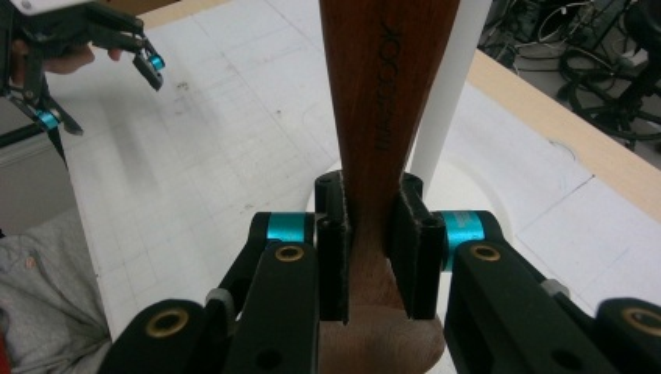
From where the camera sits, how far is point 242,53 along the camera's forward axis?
525 mm

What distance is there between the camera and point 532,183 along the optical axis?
14.70 inches

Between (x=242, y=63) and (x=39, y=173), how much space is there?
1148 millimetres

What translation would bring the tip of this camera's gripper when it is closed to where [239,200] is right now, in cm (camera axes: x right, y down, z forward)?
(-11.0, 0.9, 26.5)

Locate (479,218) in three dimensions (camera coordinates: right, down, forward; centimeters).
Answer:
(3.6, 0.8, 8.2)

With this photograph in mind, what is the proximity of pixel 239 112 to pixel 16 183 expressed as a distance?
1.23 meters

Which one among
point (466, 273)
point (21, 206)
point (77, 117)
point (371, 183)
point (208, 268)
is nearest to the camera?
point (466, 273)

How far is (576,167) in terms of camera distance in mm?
382

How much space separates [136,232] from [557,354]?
395 mm

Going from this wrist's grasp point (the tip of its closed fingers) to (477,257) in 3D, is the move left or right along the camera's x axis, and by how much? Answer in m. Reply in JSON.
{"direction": "right", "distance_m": 0.020}

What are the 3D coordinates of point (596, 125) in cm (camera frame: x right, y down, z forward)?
(86.2, -19.8, 108.8)

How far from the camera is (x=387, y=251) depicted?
0.325 feet

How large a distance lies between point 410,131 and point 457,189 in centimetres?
31.1

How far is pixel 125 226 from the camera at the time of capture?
1.196 feet

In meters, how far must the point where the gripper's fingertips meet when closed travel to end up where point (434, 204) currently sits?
0.26

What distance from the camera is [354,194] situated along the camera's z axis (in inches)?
3.50

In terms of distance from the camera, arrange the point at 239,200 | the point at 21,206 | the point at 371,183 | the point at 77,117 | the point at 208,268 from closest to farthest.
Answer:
1. the point at 371,183
2. the point at 208,268
3. the point at 239,200
4. the point at 77,117
5. the point at 21,206

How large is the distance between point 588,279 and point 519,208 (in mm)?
87

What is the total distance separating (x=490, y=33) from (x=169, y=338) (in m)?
1.90

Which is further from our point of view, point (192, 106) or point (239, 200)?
point (192, 106)

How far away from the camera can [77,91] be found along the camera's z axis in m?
0.49

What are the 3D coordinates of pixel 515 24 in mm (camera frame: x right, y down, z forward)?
(851, -747, 1546)

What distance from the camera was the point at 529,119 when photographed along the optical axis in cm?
44.7

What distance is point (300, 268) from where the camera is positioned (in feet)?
0.20

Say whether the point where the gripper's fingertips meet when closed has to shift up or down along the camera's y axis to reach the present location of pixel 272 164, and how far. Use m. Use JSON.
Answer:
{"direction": "up", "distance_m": 0.033}

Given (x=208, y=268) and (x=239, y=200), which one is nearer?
(x=208, y=268)

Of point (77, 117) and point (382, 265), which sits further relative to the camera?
point (77, 117)
